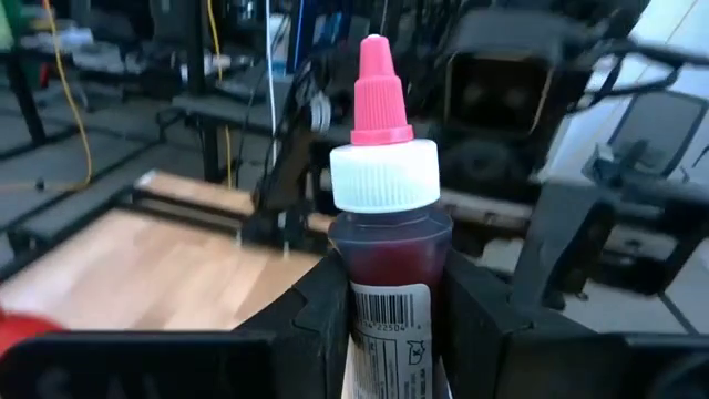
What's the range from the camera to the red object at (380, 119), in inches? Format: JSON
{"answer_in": 3.3}
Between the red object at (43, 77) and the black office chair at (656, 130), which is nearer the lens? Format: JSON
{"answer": "black office chair"}
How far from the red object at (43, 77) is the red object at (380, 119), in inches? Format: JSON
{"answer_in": 182.8}
